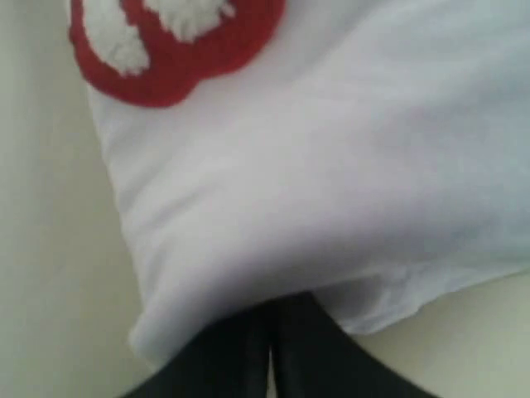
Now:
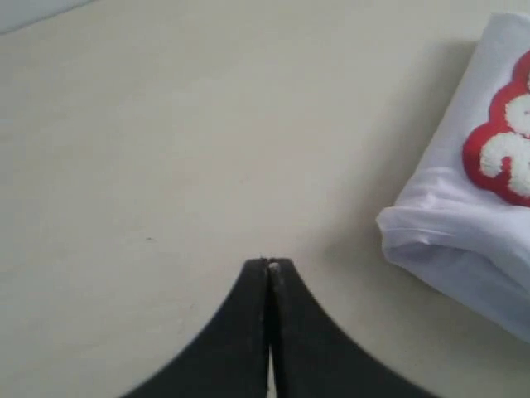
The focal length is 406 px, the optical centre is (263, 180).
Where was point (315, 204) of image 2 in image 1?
out of view
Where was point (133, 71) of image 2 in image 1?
out of view
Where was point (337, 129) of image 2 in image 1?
out of view
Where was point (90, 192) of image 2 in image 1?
out of view
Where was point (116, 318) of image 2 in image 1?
out of view
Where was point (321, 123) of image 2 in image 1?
out of view
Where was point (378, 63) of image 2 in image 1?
out of view
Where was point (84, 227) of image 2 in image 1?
out of view
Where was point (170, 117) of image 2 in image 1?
out of view
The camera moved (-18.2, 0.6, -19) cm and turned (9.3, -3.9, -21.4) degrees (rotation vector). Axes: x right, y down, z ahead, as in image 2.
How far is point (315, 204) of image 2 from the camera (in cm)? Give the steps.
Same point in image 1: out of view, so can't triangulate
Estimated depth ~ 31.6 cm
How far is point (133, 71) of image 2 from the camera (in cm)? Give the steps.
Same point in image 1: out of view, so can't triangulate
Estimated depth ~ 35.4 cm
